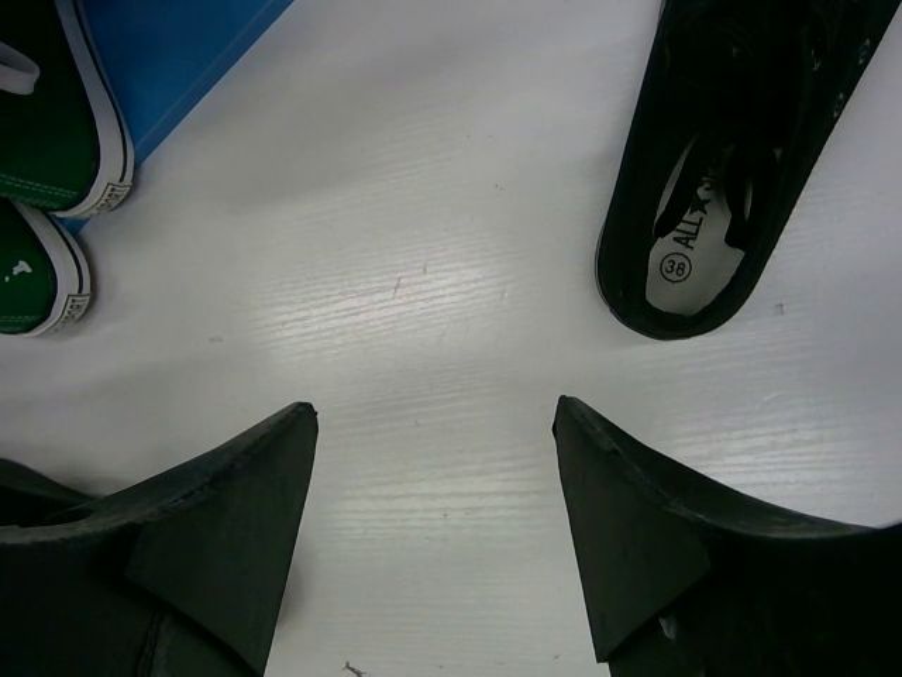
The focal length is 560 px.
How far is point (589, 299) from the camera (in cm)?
26.8
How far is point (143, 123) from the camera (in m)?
0.310
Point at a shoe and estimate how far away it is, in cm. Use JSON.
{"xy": [750, 83], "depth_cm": 18.8}
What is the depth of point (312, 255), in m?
0.302
